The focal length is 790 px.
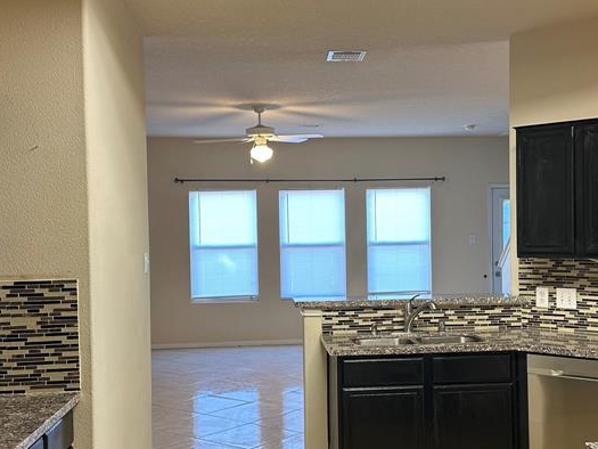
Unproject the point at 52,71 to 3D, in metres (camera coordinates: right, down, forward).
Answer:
(-0.98, -0.61, 3.25)

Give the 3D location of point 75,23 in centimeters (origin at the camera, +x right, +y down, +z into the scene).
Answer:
(-89, -81, 327)

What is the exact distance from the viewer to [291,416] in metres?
6.55

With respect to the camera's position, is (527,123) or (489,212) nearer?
(527,123)

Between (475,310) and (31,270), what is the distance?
2733mm

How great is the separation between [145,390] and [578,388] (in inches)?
93.7

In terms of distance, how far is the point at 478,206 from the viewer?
1059cm

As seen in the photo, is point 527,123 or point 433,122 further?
point 433,122

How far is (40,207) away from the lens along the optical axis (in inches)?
128

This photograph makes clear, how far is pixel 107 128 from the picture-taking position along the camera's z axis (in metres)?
3.65

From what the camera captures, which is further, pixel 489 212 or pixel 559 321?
pixel 489 212

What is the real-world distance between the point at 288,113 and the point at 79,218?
5050 millimetres

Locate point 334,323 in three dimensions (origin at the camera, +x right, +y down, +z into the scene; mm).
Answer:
(223, 614, 4875)

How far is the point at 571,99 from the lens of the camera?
455 cm

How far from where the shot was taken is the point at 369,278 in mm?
10463

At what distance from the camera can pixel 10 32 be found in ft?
10.7

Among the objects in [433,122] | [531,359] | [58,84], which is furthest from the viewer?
[433,122]

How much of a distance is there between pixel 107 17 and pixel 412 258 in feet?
24.2

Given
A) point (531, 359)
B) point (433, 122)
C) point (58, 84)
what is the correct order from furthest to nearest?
point (433, 122), point (531, 359), point (58, 84)

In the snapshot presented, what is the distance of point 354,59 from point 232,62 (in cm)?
86

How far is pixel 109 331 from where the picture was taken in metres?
3.52

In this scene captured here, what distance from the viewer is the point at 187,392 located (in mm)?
7644

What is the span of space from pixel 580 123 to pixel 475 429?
5.87ft
